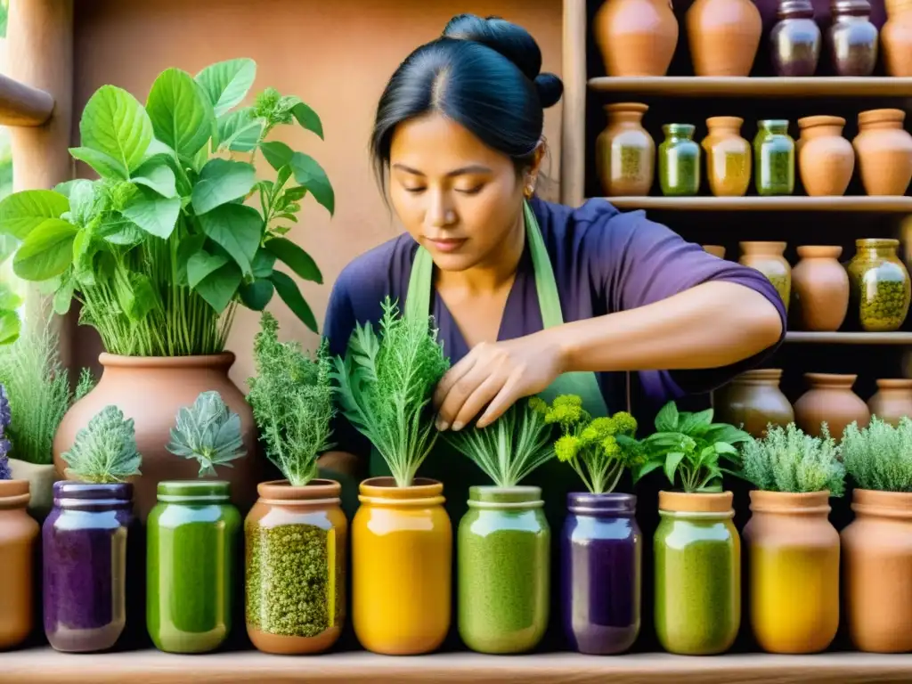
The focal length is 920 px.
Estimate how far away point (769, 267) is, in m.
2.29
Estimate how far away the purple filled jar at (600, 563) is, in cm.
99.4
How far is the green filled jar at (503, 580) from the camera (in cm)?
99.4
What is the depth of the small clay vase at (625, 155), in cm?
227.0
